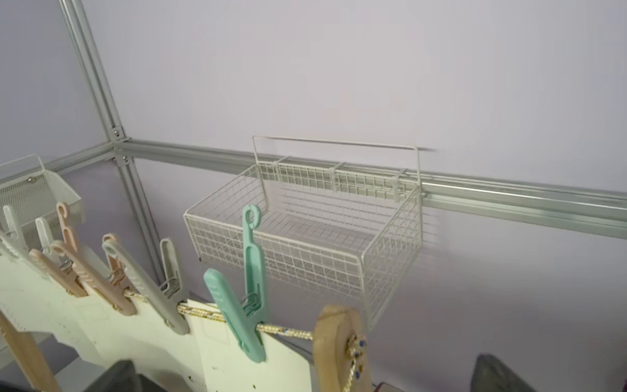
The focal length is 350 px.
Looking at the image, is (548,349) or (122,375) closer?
(122,375)

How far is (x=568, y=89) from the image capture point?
31.9cm

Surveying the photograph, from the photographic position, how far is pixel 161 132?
2.406 ft

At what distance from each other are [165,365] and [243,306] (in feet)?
0.428

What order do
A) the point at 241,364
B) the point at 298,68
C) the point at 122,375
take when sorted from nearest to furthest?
the point at 122,375, the point at 241,364, the point at 298,68

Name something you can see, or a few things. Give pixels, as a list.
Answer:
- string [284, 330]

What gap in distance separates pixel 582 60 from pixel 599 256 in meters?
0.185

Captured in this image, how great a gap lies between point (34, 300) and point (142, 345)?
21.4 cm

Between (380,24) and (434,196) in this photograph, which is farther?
(434,196)

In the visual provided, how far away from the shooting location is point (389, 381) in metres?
0.644

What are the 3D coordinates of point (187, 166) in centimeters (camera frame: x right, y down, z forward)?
(-26.3, -5.9, 71.0)

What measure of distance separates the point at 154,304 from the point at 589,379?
491 millimetres

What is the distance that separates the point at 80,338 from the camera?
37.3cm

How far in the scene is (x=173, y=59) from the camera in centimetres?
61.4

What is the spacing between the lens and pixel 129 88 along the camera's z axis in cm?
73.7

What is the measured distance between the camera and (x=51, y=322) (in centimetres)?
39.4

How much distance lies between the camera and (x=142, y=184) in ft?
2.884

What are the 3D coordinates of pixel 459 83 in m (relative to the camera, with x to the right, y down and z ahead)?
(0.153, -0.111, 0.366)
